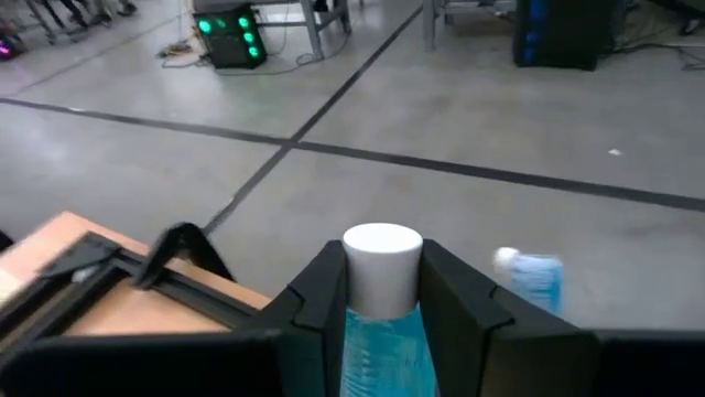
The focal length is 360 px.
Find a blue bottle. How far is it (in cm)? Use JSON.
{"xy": [388, 365], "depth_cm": 10.3}
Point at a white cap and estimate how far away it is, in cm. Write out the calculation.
Location: (382, 244)
Opposite edges: (382, 223), (382, 318)
Apparent span = 318 − 223 = 95 px
Real span ≈ 2.6 cm
Depth = focal length × real span / apparent span = 360 × 2.6 / 95 = 9.9 cm
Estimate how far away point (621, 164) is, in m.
1.528
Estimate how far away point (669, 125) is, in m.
1.657
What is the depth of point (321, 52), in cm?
295.6
